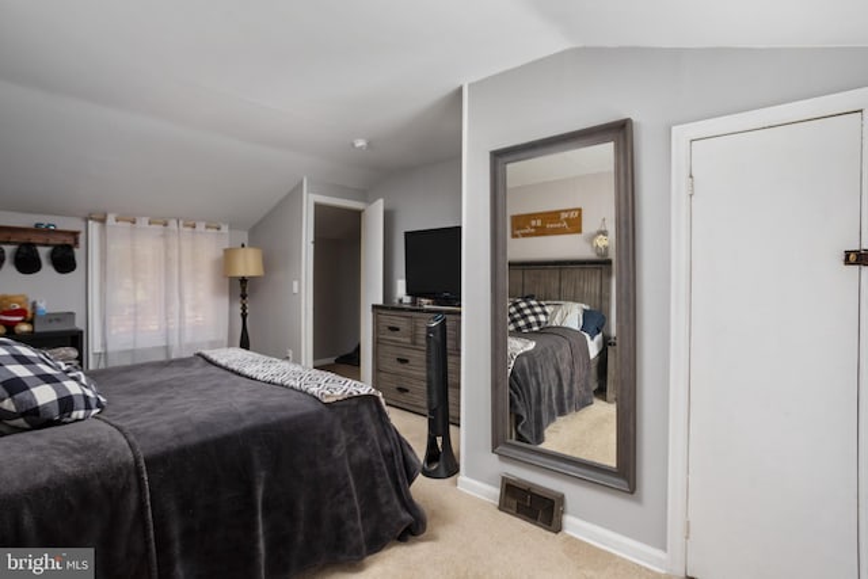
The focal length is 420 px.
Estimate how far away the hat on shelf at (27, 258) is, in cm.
352.9
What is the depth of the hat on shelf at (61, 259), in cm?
369.5
